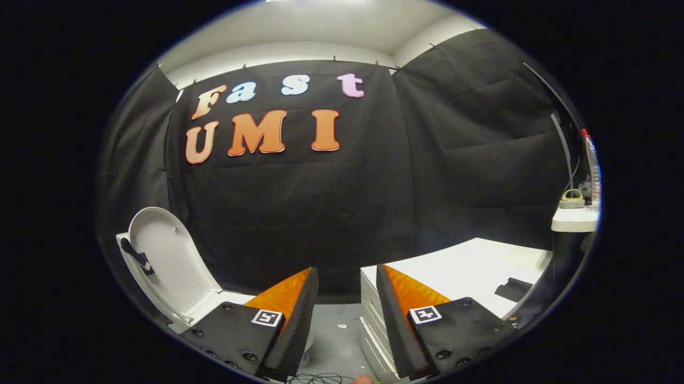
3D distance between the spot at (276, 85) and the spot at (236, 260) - 143 centimetres.
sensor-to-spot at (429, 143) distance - 102 centimetres.
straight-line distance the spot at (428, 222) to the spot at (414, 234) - 14 centimetres.
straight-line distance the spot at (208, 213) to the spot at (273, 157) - 64 centimetres.
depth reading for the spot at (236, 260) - 94 centimetres.
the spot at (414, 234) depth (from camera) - 109 centimetres.
